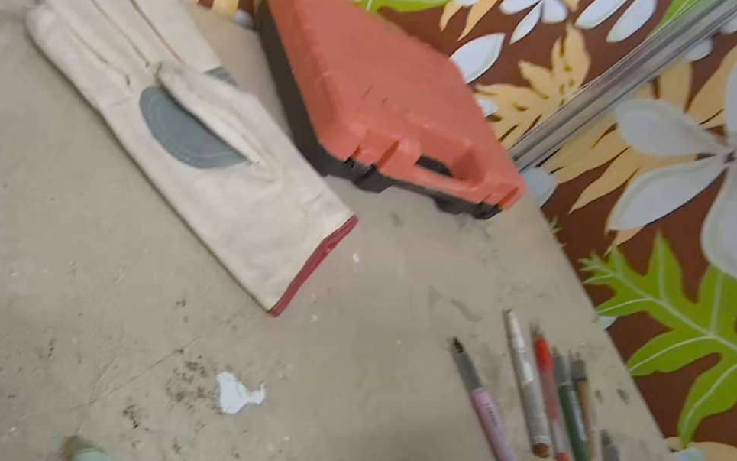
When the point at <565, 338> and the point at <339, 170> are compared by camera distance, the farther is the point at <565, 338>.
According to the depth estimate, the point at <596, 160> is 81 cm from the camera.
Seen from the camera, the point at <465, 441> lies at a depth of 37 cm.
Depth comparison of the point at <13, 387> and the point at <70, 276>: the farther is the point at <70, 276>.
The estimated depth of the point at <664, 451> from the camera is 61 cm.
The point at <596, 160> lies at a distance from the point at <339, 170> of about 52 cm.
